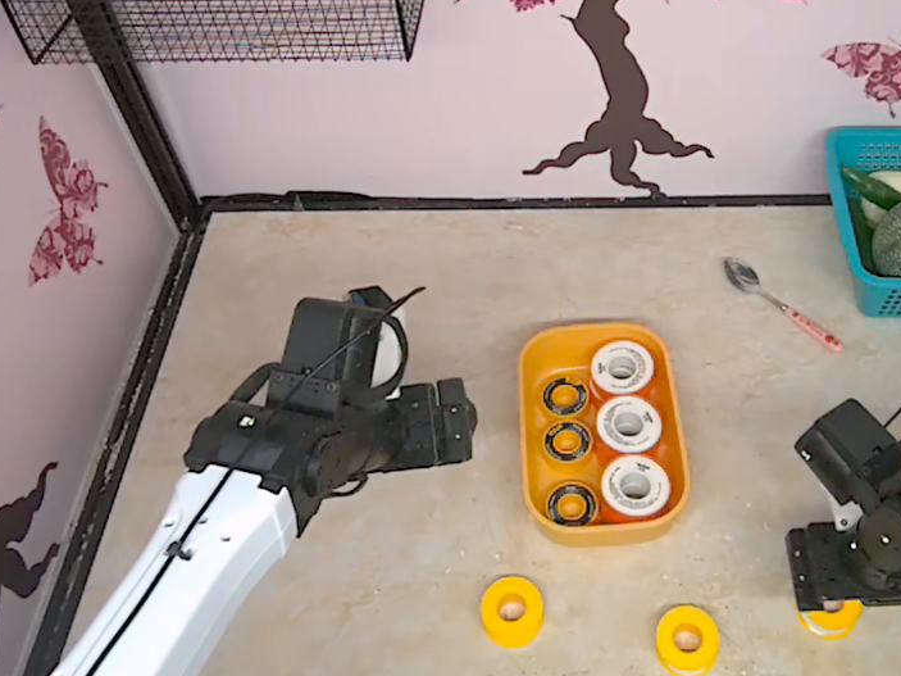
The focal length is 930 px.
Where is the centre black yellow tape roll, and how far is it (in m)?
(576, 503), 0.946 m
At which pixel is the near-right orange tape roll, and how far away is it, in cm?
(632, 486), 92.9 cm
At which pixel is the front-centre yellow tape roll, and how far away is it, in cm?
(699, 662), 84.8 cm
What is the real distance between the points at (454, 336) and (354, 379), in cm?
46.5
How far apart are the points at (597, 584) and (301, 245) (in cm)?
59.7
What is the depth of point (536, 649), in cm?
86.5
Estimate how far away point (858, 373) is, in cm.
106.5
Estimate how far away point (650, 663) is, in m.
0.85
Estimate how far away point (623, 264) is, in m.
1.17
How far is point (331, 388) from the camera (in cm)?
61.1
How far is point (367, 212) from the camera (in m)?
1.26
